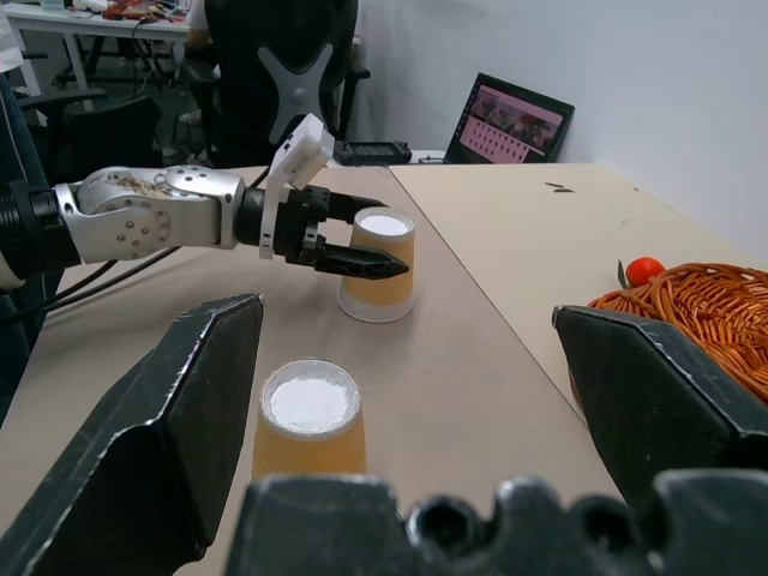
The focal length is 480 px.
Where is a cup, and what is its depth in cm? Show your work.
Location: (310, 432)
Opposite edges: (258, 419), (361, 415)
Size in the image = √((361 - 258)² + (419 - 415)²) = 103 px
Physical size ≈ 4.9 cm
Distance = focal length · physical size / size in the image = 480 · 4.9 / 103 = 22.8 cm
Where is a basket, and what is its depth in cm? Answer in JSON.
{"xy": [715, 303], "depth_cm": 36.0}
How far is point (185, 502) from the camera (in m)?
0.063
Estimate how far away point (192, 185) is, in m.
0.352
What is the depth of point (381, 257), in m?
0.374
